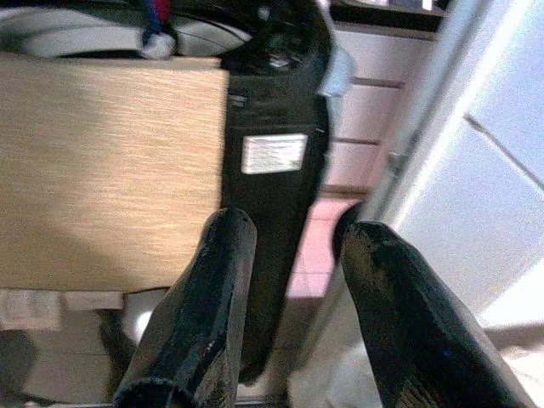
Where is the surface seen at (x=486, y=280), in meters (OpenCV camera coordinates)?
(0.153, 0.057, 0.244)

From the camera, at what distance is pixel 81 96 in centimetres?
29.9

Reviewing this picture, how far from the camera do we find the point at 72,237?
1.279 feet

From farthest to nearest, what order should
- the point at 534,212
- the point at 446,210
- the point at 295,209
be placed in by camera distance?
the point at 295,209
the point at 446,210
the point at 534,212

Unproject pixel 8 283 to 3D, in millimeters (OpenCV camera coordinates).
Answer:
(-328, 104, 427)

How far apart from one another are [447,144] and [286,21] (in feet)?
0.74

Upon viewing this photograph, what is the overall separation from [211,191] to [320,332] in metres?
0.31

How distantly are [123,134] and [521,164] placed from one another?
32.0cm

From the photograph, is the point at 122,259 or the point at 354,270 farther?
the point at 122,259

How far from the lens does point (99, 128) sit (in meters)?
0.32

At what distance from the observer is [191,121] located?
1.067ft

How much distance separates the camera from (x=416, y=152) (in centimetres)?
30.8

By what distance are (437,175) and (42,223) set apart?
40.6 centimetres

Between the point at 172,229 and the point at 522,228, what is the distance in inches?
13.03

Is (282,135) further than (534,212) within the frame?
Yes

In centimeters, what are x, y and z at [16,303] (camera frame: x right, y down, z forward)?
(-32.2, 12.9, 43.2)

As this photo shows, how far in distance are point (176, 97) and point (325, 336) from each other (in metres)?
0.40

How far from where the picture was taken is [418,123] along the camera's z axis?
304 mm

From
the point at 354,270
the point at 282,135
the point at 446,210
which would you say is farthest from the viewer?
the point at 282,135

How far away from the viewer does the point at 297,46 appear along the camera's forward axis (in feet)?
1.12

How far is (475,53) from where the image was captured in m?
0.25

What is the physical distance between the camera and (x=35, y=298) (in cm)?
43.3

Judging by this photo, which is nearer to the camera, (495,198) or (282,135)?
(495,198)
